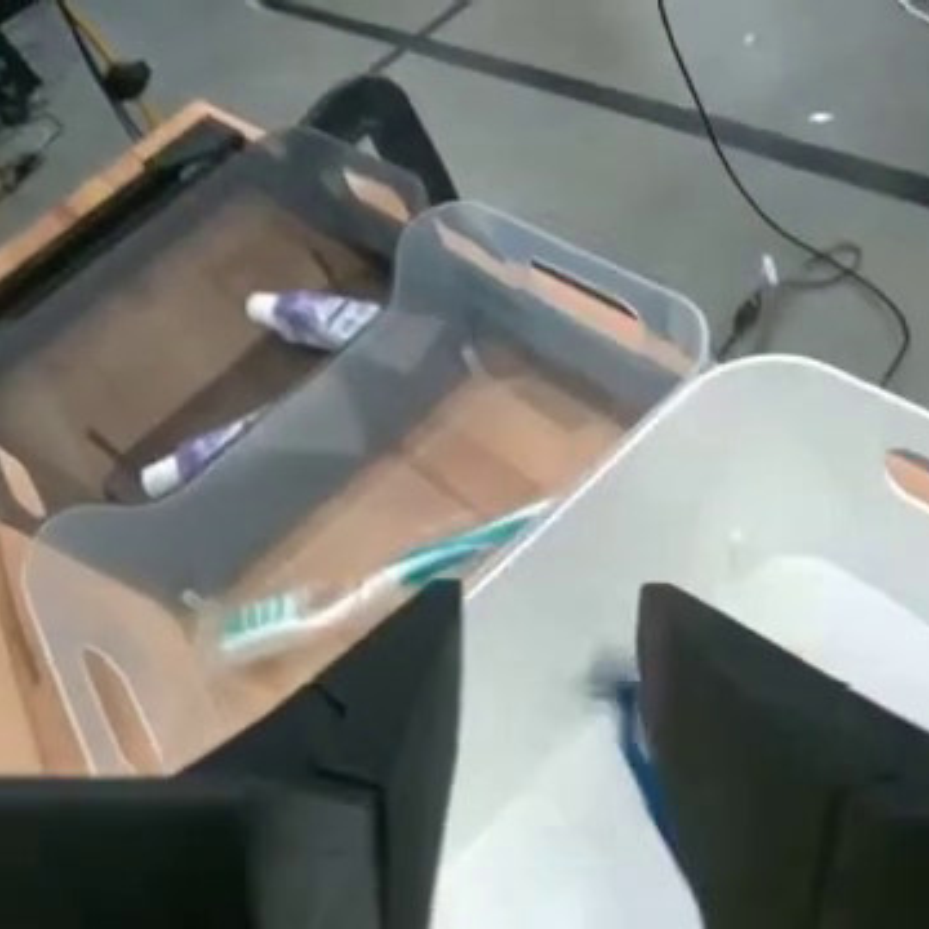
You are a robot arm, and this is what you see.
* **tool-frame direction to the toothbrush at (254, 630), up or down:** down
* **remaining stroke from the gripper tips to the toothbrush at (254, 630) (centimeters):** 18
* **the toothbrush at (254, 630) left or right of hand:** left
